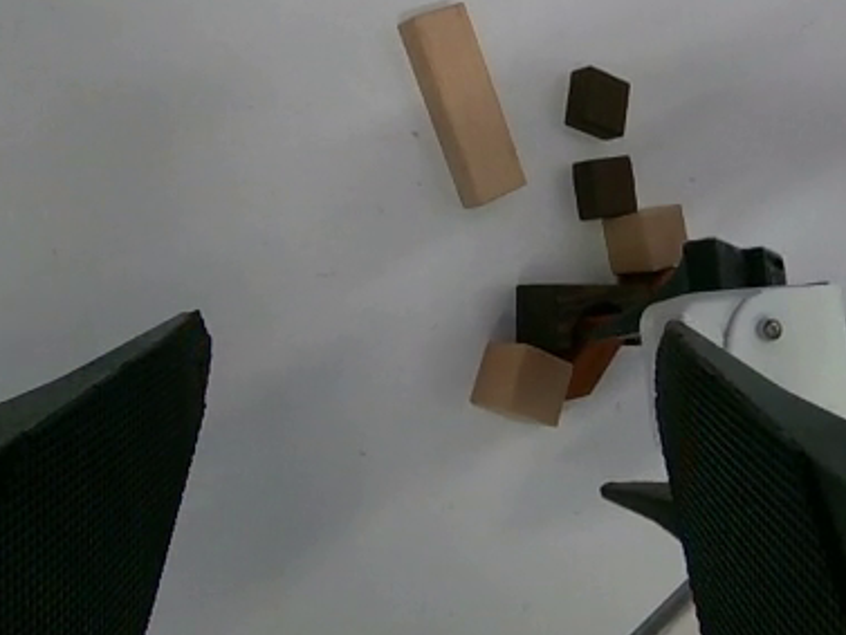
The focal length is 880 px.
### To reach the dark brown block at (595,108) starting at the long tan block at (447,59), which would be the wrong way to move in the image, right or left?
Left.

### Approaching the long tan block at (447,59) to sweep it over to the dark brown block at (595,108): come at it from the right or left, in camera terms?
Left.

### If you crop this photo from the bottom edge upward, is the long tan block at (447,59) the last of the two to be cut away, compared with the tan cube at (521,380)?
Yes.

